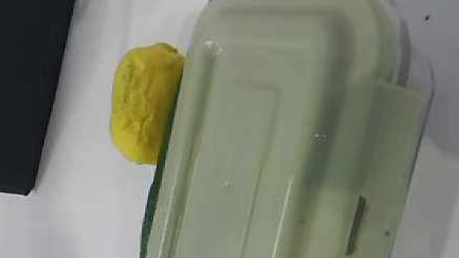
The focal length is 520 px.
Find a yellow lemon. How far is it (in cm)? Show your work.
Pixel: (148, 73)
Opposite edges: (128, 159), (155, 45)
Span in the image = sqrt((155 - 128)^2 + (159 - 45)^2) = 117 px
Actual span ≈ 6.5 cm
Distance = focal length * actual span / span in the image = 520 * 6.5 / 117 = 28.9 cm
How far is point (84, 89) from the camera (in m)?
0.42
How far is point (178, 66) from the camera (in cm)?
28.7
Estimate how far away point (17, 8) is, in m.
0.41
